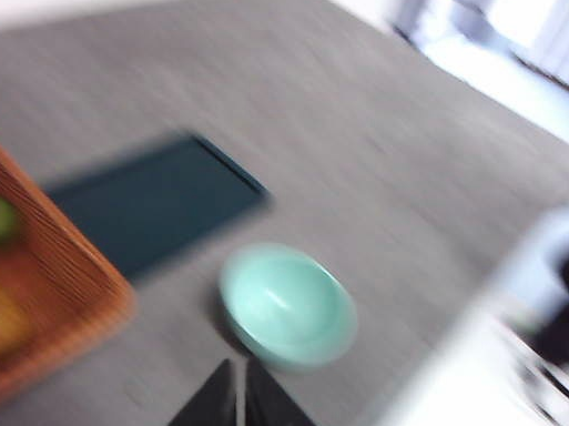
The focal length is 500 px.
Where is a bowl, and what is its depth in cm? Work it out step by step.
Pixel: (288, 310)
Edges: (234, 256), (336, 358)
Size in pixels = √((336 − 234)² + (358 − 256)²) = 144 px
True size ≈ 16.2 cm
Distance = focal length × true size / size in pixels = 500 × 16.2 / 144 = 56.2 cm
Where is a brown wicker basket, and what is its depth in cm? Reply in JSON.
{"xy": [75, 298], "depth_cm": 48.0}
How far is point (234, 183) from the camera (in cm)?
66.5
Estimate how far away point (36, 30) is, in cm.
82.6
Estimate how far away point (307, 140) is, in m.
0.775
